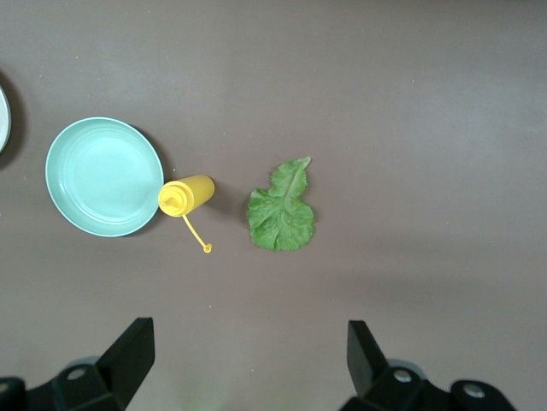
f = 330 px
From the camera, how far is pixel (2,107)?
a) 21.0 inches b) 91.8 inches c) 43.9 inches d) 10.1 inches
a) 21.0 inches

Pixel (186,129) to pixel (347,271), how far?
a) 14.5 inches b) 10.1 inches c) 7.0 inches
a) 14.5 inches

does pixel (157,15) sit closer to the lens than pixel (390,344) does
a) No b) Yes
b) Yes

